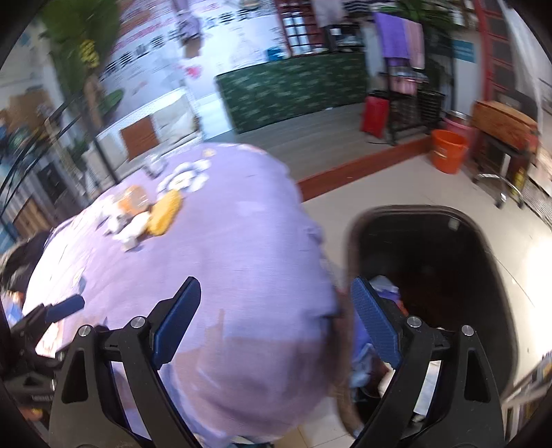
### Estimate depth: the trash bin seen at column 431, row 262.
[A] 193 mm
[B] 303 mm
B

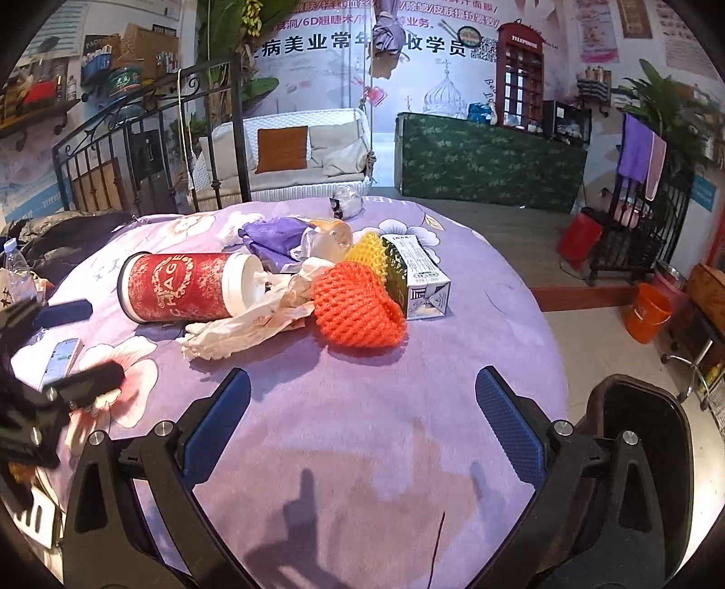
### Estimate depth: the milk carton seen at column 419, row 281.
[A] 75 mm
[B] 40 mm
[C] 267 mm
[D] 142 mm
C

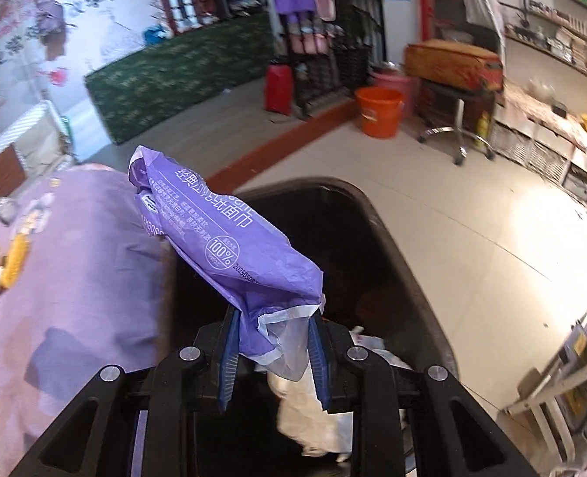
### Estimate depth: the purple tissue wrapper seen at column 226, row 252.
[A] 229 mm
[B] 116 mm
B

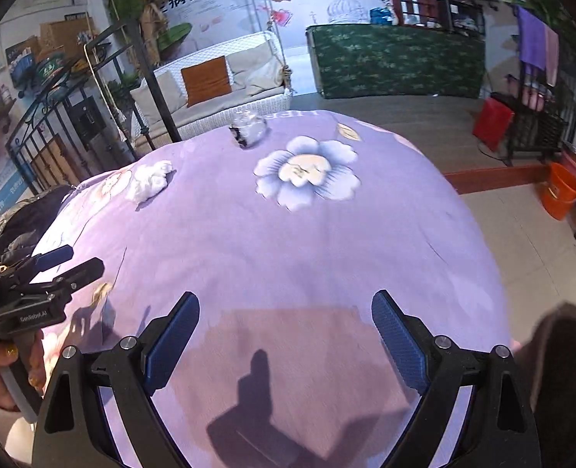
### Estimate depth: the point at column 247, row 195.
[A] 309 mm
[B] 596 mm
A

